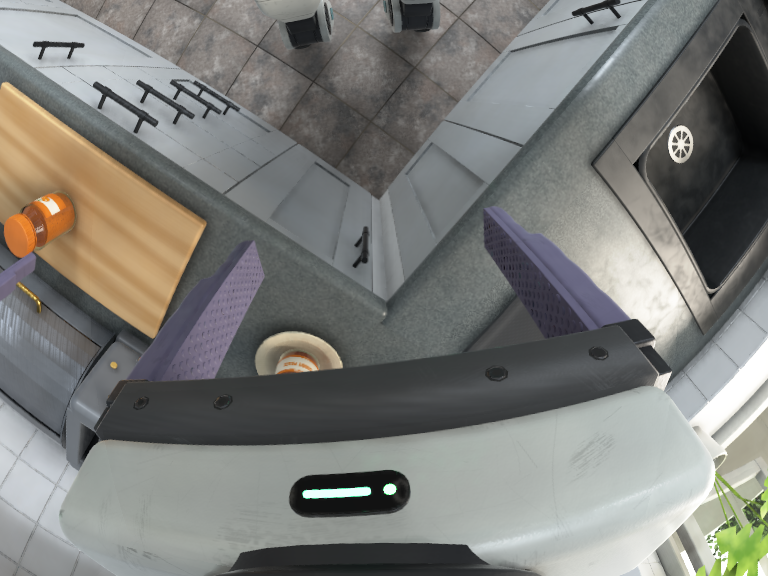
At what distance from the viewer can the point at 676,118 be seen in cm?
54.7

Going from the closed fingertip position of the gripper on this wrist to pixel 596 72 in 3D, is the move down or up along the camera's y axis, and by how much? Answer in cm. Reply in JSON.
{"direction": "up", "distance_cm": 26.1}

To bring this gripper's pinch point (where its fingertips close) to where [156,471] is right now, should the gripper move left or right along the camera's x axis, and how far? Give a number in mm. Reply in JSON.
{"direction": "left", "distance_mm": 35}

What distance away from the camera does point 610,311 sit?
0.10 metres

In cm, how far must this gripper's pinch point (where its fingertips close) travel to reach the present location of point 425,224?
51.3

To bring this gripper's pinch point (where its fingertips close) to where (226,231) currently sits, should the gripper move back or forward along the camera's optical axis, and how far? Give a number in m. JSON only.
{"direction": "forward", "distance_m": 0.265}

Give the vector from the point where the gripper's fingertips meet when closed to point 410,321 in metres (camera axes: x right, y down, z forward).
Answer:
(0.047, 0.075, 0.344)

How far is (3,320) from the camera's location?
0.40 m

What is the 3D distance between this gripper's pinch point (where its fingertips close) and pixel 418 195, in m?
0.72

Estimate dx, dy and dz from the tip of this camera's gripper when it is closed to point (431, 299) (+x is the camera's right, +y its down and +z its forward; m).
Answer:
(0.076, 0.042, 0.327)

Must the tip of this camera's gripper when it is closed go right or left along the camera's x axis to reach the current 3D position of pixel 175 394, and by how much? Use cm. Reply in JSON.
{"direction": "left", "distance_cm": 4.2}

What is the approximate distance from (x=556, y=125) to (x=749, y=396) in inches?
32.98

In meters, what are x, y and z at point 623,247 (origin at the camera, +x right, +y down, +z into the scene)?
(0.375, -0.063, 0.502)

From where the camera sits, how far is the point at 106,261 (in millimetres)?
464

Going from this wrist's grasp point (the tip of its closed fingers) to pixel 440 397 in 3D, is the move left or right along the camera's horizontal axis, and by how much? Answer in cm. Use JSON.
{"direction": "right", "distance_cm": 1.9}

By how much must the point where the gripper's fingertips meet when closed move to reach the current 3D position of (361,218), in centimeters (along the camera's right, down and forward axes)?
(-4.9, -15.0, 72.7)

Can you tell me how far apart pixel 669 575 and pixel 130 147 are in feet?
4.39

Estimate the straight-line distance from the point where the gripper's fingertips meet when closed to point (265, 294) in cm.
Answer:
35.5

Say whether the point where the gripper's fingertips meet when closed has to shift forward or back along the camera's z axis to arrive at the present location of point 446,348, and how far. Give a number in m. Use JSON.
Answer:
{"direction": "forward", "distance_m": 0.371}

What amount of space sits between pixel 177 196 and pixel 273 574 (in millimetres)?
513
